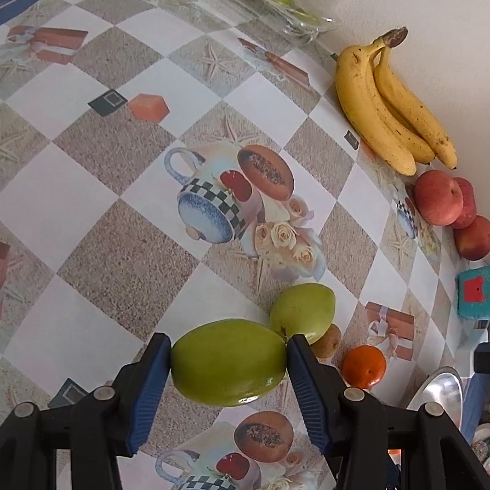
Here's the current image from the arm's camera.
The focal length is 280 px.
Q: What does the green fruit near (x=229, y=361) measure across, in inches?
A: 1.8 inches
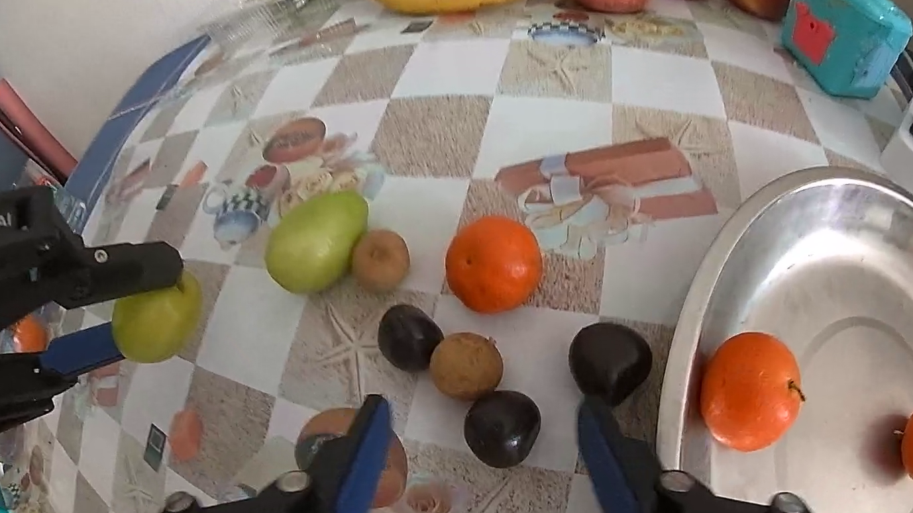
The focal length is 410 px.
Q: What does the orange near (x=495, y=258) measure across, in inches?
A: 1.4 inches
